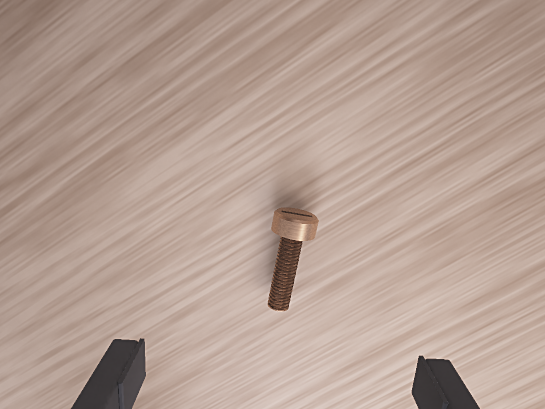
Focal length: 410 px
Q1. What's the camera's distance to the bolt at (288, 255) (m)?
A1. 0.278 metres.

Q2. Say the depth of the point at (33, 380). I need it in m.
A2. 0.328 metres.

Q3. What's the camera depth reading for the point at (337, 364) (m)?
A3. 0.326 metres.

